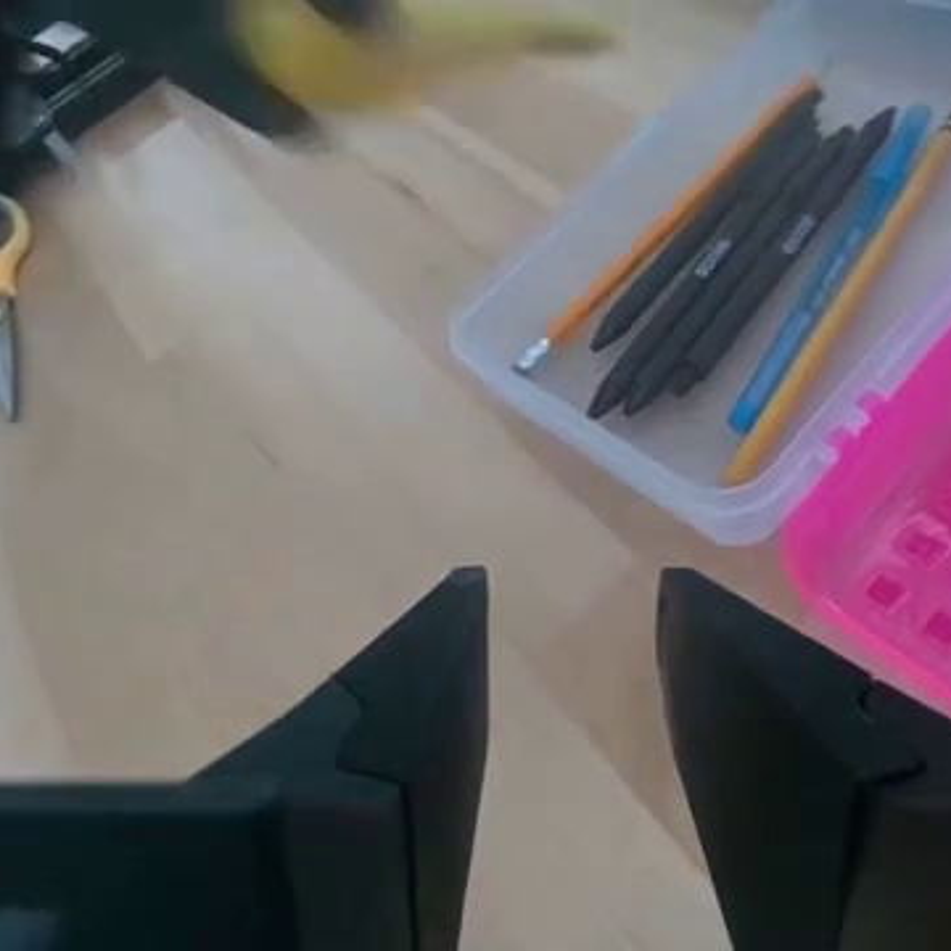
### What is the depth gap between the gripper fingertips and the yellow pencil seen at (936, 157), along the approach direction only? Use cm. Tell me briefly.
Approx. 22.9 centimetres.

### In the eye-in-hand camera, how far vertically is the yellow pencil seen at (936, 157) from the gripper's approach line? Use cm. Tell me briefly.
Offset is 5.6 centimetres up.

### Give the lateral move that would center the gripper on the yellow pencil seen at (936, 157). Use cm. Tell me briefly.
14.4 centimetres right to line up with the yellow pencil seen at (936, 157).

